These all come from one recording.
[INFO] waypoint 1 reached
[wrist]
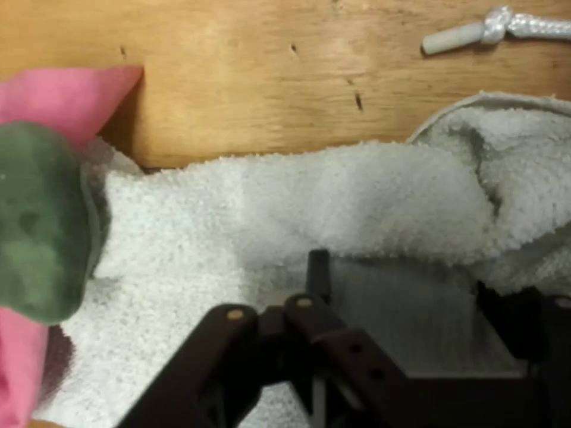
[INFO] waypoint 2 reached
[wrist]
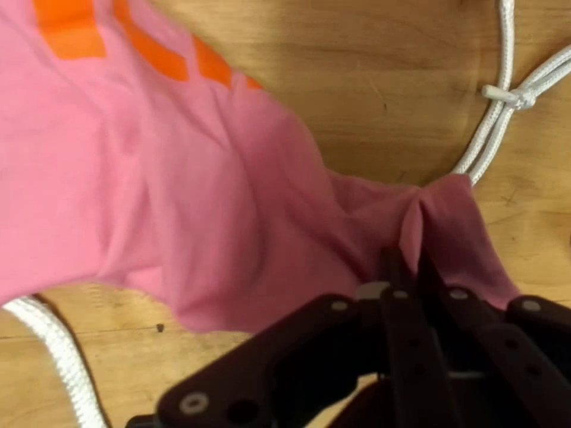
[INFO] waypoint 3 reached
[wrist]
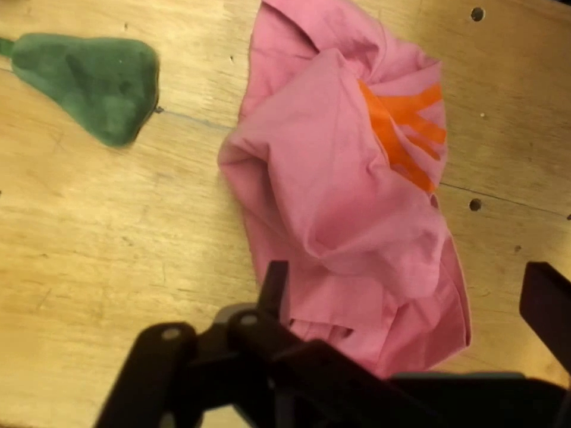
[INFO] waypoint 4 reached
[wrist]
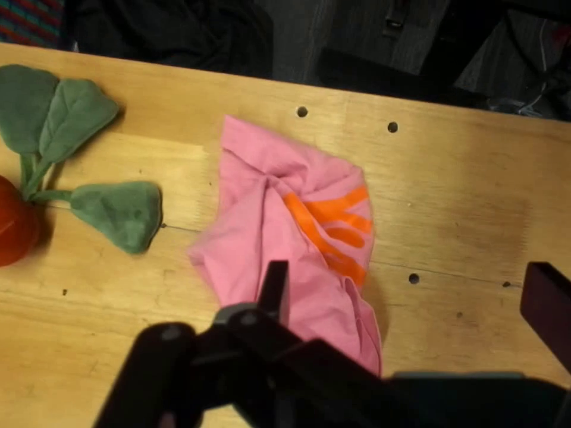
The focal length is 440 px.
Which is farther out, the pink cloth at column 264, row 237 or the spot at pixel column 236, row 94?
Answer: Looks like the spot at pixel column 236, row 94.
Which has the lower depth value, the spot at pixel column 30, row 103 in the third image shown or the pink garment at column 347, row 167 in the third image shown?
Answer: Looks like the pink garment at column 347, row 167 in the third image shown.
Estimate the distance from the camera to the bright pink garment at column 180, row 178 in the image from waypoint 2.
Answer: The bright pink garment at column 180, row 178 in the image from waypoint 2 sits about 189 millimeters away.
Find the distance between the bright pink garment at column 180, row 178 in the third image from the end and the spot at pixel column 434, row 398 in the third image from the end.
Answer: Around 142 millimeters.
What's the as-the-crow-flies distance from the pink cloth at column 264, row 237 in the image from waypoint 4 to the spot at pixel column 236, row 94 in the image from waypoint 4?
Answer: Just about 144 millimeters.
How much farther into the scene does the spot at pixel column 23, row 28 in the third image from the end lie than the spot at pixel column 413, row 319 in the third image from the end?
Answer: Approximately 97 millimeters.
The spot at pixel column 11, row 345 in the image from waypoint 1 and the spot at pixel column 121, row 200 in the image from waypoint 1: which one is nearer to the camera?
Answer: Closer: the spot at pixel column 121, row 200 in the image from waypoint 1
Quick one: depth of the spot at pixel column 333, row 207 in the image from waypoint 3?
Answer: It's about 237 millimeters away.
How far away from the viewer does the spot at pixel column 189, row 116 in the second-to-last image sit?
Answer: Depth: 293 millimeters.
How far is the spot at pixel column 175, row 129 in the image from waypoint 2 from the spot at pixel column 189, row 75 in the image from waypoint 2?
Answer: Around 30 millimeters.
